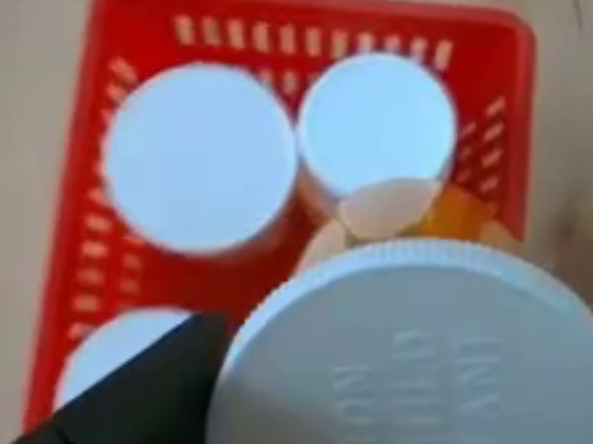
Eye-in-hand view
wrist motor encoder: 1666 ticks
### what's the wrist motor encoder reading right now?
the wrist motor encoder reads 1666 ticks.

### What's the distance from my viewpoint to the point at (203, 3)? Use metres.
Its depth is about 0.224 m.

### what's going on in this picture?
a few containers with round lids are sitting in a plastic basket, with another lid up close to the camera and some fingers behind it.

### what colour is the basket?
the basket is red.

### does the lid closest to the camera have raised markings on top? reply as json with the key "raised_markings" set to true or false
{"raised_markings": true}

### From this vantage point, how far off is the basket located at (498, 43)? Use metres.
The depth is 0.219 m.

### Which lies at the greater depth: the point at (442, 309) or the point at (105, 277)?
I think the point at (105, 277).

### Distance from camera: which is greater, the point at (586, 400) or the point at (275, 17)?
Farther: the point at (275, 17)

